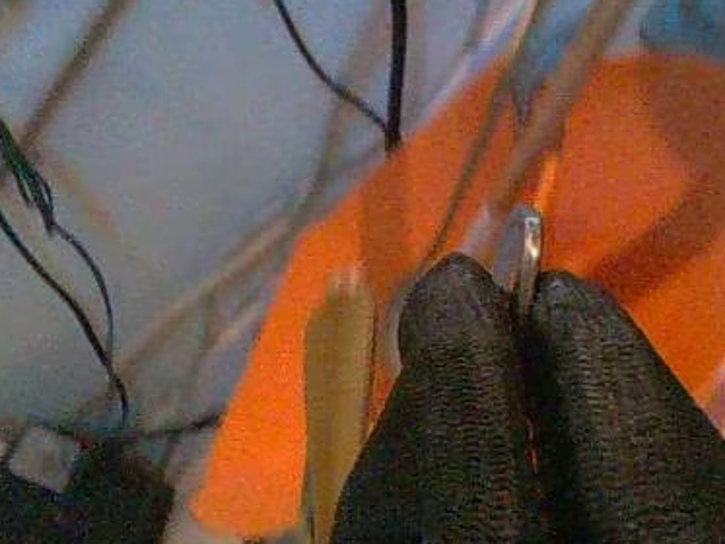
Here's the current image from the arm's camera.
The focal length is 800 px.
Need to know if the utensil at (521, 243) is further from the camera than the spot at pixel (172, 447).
no
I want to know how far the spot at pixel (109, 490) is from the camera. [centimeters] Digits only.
50.6
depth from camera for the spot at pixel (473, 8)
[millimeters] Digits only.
407
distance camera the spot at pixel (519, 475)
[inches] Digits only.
2.5
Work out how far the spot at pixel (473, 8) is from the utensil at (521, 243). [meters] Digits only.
0.339
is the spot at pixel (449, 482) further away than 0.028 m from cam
yes
